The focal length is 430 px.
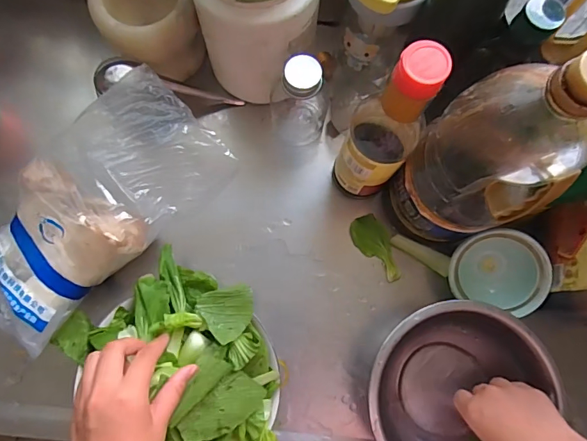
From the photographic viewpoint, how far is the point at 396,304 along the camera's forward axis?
497 millimetres

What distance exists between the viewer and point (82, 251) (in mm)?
399

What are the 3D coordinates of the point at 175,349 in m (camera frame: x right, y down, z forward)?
(-0.116, 0.126, 0.414)

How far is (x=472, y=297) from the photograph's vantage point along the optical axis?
488mm

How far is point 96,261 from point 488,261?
1.366 feet

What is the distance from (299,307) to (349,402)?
0.115 metres

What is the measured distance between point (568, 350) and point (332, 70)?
0.425m

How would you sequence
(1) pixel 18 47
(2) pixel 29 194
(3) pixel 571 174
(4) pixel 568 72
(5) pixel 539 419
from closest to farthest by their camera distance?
(4) pixel 568 72 < (3) pixel 571 174 < (5) pixel 539 419 < (2) pixel 29 194 < (1) pixel 18 47

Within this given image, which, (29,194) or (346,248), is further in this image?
(346,248)

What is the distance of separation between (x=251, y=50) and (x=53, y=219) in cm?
25.5

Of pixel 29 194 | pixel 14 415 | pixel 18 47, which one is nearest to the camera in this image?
pixel 29 194

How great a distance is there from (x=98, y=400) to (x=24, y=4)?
563 mm

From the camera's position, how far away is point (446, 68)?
0.285 m

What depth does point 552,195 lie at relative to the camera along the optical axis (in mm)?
317

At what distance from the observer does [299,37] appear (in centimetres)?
42.5

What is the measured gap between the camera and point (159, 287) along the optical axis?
0.427m

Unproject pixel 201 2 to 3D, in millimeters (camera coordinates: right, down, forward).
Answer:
(-86, -202, 389)

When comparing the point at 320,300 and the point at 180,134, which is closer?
the point at 180,134

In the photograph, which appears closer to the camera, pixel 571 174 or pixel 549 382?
pixel 571 174

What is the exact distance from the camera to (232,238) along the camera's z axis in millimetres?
524

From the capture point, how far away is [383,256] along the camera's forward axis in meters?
0.491

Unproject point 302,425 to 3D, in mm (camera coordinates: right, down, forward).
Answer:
(9, 219, 458)

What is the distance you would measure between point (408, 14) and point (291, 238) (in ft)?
0.887
